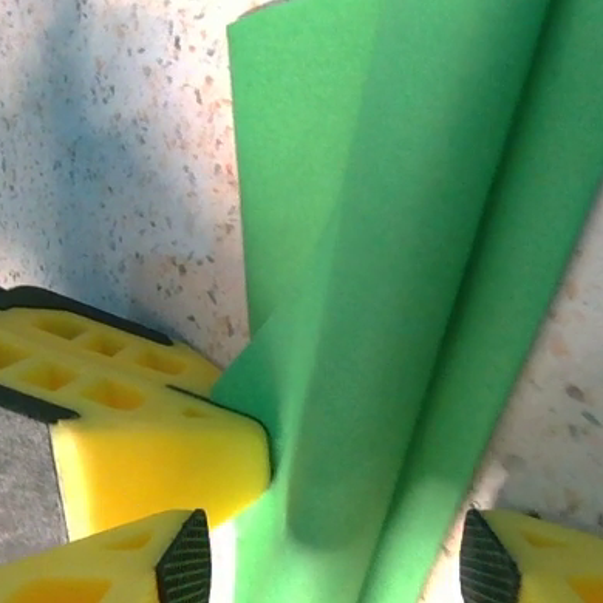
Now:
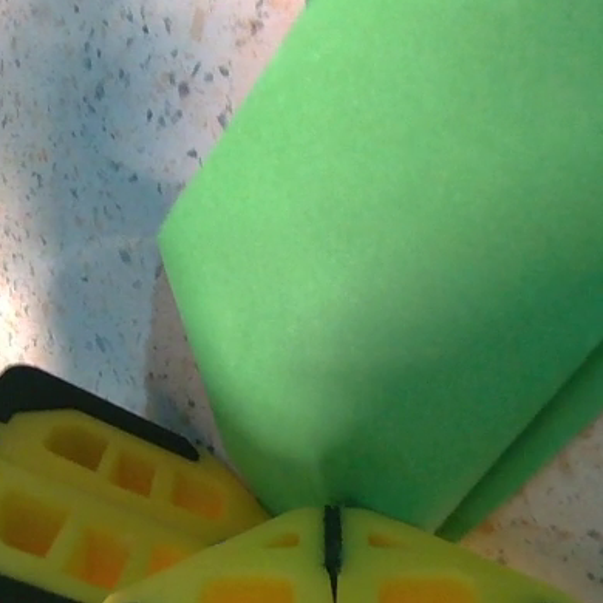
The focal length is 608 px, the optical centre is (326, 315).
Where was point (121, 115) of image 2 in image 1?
[138, 286]
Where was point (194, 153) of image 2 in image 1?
[192, 318]
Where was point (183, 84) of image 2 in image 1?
[181, 266]
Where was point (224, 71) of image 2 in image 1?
[210, 259]
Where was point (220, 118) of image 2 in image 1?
[209, 293]
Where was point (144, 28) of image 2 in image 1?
[152, 223]
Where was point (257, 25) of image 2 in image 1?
[230, 228]
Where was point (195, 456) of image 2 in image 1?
on the gripper
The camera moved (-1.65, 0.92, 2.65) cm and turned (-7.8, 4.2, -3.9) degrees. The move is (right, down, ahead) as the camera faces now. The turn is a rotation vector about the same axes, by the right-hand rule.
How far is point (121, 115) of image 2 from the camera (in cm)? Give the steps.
Match in image 1: (138, 286)
Lens distortion: small
With the camera's turn undone = (138, 286) rotated by (7.8, -4.2, 3.9) degrees = (90, 185)
Shift in y = 185 - 115 = 70 px
Pixels from centre = 185 - 315 = -130 px
Depth = (focal length · move down - pixels from centre · move ahead) / shift = (608 · 0.92 - (-130) · 2.65) / 70 = (559.36 - (-344.5)) / 70 = 903.86 / 70 = 12.9 cm
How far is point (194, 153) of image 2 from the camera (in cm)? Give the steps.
Match in image 1: (192, 318)
Lens distortion: small
With the camera's turn undone = (192, 318) rotated by (7.8, -4.2, 3.9) degrees = (146, 223)
Shift in y = 223 - 153 = 70 px
Pixels from centre = 223 - 315 = -92 px
Depth = (focal length · move down - pixels from centre · move ahead) / shift = (608 · 0.92 - (-92) · 2.65) / 70 = (559.36 - (-243.8)) / 70 = 803.16 / 70 = 11.5 cm
